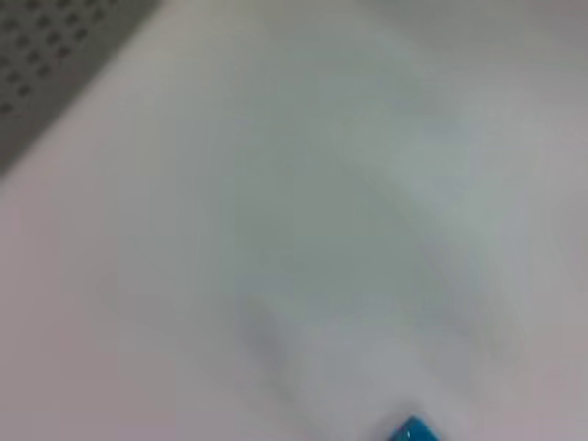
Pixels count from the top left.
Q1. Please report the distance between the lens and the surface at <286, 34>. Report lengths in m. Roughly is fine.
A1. 0.27 meters

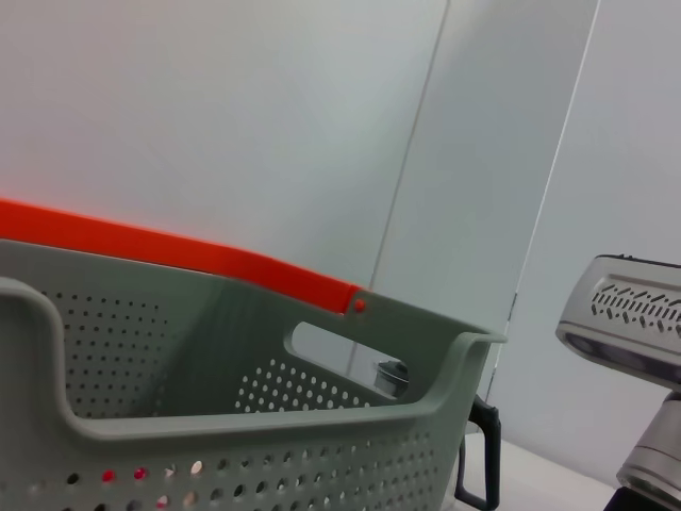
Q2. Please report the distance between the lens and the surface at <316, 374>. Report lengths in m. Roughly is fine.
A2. 0.47 meters

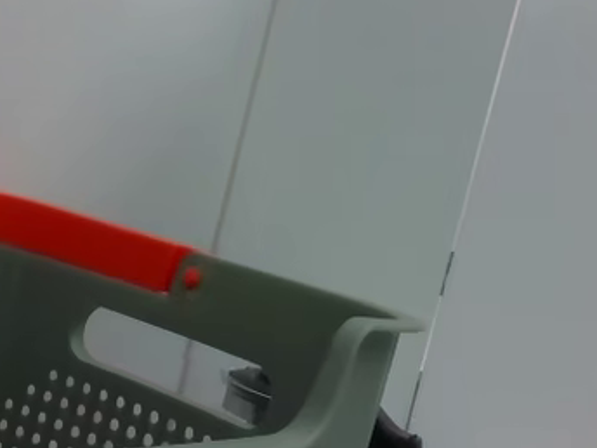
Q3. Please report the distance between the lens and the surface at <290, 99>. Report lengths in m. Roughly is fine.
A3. 0.71 meters

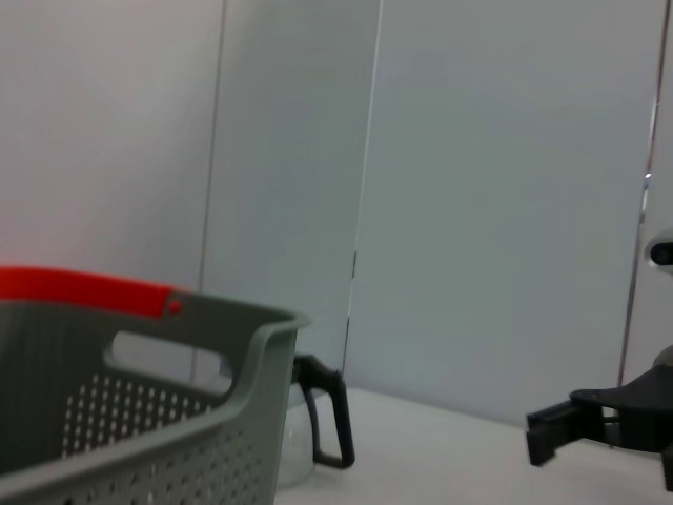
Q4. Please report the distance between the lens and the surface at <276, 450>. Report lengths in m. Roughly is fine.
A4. 0.35 meters

